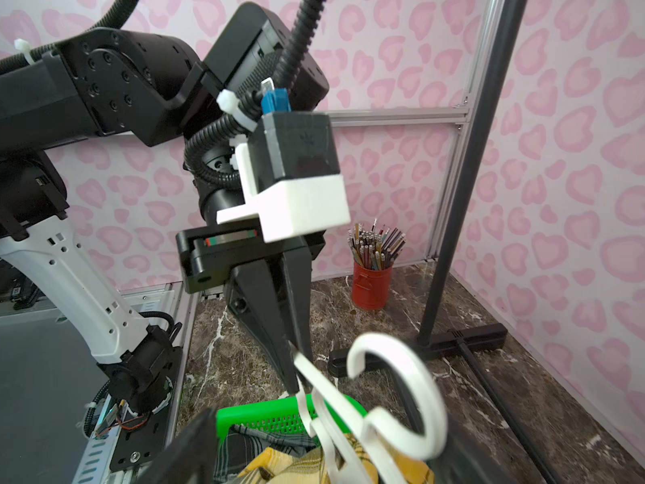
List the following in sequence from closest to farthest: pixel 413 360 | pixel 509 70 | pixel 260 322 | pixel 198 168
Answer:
pixel 413 360 → pixel 260 322 → pixel 198 168 → pixel 509 70

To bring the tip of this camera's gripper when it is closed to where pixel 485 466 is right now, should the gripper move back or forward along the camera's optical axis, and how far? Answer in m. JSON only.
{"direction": "back", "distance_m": 0.028}

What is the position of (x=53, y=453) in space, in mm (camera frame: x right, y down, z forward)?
(-419, 306, 414)

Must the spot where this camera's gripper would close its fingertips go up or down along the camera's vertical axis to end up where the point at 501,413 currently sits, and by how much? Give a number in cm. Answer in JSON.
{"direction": "down", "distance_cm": 21.8}

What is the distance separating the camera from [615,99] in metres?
0.44

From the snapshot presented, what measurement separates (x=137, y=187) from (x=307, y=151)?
656mm

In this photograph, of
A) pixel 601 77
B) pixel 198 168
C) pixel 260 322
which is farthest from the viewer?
pixel 601 77

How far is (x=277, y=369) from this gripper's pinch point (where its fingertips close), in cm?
8.3

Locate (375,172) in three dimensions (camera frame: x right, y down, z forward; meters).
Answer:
(0.142, -0.176, 0.730)

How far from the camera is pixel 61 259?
31.9 centimetres

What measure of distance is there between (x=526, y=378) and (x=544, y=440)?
10.6 centimetres

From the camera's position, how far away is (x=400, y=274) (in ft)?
2.58

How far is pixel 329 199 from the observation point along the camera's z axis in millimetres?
106

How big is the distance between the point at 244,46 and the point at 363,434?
210 millimetres

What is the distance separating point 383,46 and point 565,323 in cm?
65.3

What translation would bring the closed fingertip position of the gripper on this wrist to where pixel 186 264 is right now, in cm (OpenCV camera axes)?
(-8.2, -3.8, 6.7)

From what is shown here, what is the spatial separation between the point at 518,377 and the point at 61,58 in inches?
29.67

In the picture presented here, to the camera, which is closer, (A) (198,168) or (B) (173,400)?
(A) (198,168)

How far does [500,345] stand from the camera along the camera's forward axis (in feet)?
1.91

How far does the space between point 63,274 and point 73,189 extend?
0.37m

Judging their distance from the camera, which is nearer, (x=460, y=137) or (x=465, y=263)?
(x=460, y=137)

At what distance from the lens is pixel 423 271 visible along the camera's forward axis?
0.80 m

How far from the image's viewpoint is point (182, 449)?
0.08 m

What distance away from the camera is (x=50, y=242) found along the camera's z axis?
0.31 metres

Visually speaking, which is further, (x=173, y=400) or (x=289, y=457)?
(x=173, y=400)

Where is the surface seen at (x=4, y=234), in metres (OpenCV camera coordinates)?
(-0.332, -0.007, 0.279)

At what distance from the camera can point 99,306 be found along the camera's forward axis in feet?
1.17
